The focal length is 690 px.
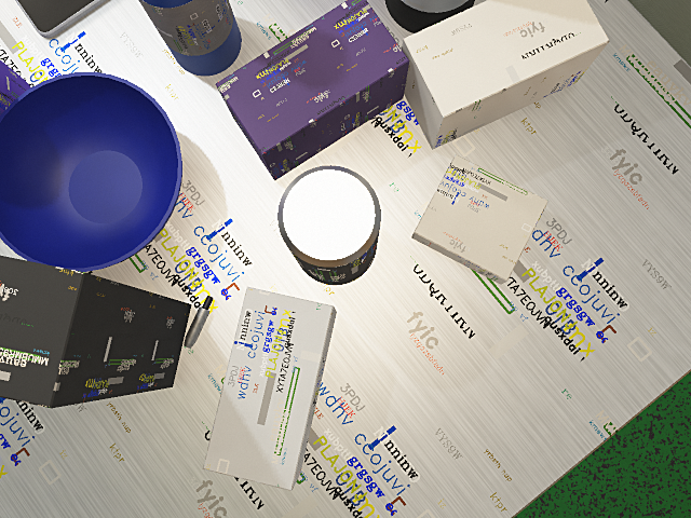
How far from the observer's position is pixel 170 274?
1.813 feet

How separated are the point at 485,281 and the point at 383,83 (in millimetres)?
173

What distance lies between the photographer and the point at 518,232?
0.53 metres

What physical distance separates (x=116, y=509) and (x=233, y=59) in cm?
37.4

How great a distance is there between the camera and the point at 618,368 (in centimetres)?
53.6

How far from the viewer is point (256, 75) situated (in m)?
0.49

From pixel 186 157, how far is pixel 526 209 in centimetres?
27.6

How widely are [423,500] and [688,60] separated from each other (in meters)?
0.70

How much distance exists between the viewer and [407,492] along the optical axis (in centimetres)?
52.6

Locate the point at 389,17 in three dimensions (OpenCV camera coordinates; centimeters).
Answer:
(3.7, -20.3, 57.9)

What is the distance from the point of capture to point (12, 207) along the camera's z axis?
0.53 meters

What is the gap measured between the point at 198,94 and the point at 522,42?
0.861 ft

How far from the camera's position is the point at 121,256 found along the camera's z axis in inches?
20.39

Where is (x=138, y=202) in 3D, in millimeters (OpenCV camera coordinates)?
(-169, -46, 557)

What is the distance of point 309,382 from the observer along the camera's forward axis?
46.8 cm

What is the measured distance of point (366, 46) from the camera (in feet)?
1.63

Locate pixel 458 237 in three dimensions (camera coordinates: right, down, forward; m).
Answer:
(0.086, -0.016, 0.526)
